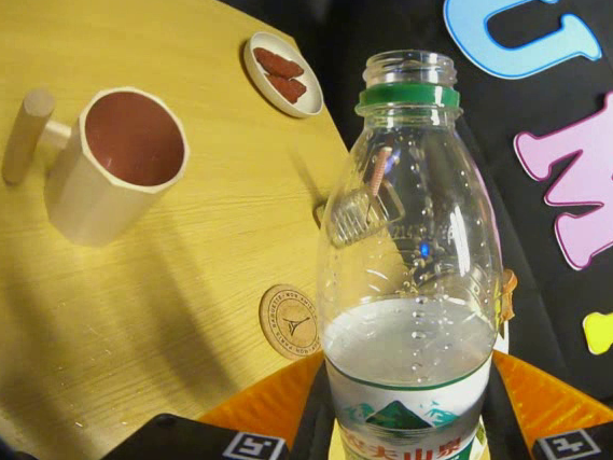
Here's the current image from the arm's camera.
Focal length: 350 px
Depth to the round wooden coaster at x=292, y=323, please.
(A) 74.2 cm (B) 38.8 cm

B

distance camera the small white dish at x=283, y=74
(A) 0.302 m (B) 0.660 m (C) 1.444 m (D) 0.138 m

B

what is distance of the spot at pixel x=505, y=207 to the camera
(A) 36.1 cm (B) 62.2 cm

B

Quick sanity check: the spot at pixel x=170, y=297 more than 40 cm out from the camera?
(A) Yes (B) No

B

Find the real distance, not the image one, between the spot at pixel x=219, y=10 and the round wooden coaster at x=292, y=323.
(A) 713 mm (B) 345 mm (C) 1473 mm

A

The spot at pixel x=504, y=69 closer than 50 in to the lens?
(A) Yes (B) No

A

